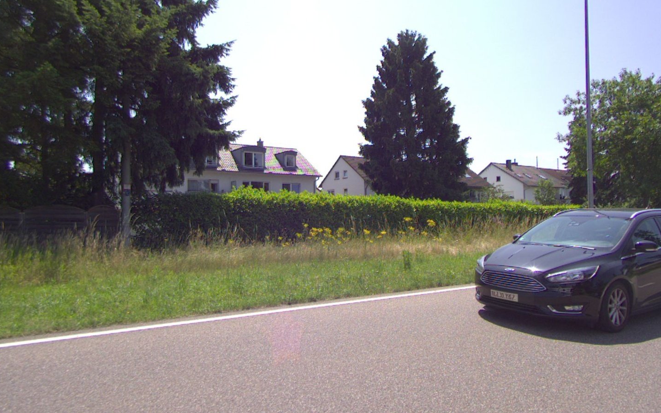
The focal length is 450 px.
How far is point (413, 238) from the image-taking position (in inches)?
565

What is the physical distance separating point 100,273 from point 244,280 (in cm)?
291

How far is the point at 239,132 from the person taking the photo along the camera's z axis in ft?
56.5

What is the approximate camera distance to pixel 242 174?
4805 cm

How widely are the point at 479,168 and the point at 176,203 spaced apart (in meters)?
71.0

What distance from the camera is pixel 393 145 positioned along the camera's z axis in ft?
109

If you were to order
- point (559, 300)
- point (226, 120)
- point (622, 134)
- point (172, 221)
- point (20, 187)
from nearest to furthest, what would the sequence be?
point (559, 300) → point (20, 187) → point (172, 221) → point (226, 120) → point (622, 134)

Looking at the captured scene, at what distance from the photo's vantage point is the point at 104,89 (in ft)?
43.1

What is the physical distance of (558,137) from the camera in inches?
1311

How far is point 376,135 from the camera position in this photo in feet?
115

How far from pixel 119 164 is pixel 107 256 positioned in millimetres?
7281

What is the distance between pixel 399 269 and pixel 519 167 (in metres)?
75.2

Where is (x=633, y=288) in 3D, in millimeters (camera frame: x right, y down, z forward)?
(3909, 1021, 6172)

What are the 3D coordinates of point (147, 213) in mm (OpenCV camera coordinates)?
(-6709, 258, 16257)

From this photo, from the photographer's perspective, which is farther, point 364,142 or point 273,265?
point 364,142

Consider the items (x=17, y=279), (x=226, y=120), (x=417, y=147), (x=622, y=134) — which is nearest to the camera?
(x=17, y=279)

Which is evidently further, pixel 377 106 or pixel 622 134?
pixel 377 106

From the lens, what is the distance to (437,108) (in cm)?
3441

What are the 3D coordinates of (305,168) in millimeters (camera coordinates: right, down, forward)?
(-2902, -4176, 52026)

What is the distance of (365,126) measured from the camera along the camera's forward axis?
112 ft

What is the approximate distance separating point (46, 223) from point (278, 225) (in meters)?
8.46

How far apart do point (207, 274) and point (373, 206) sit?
13780 mm
